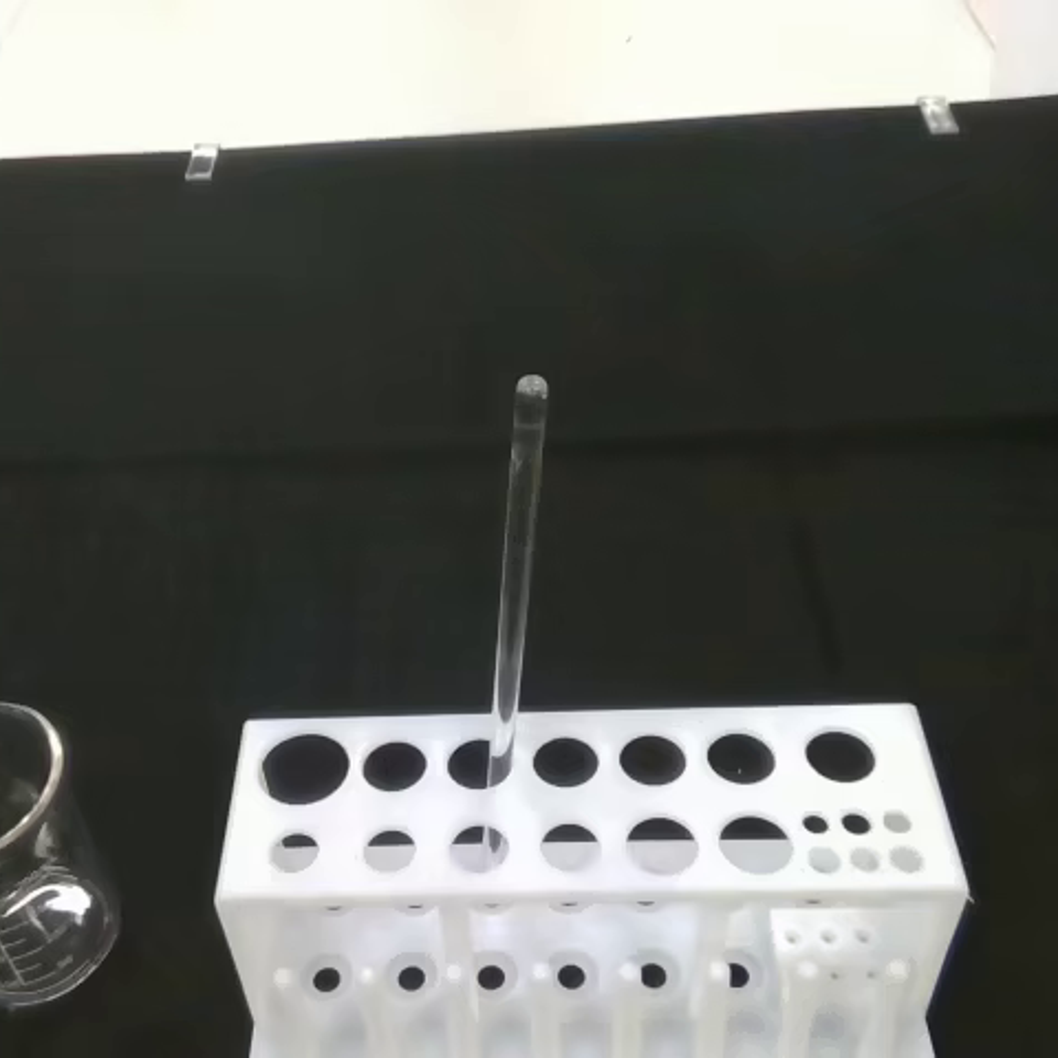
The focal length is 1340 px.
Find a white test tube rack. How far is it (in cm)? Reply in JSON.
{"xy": [591, 884], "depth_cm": 41.0}
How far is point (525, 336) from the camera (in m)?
0.770
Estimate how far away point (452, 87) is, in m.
2.410
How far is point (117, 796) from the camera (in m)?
0.558
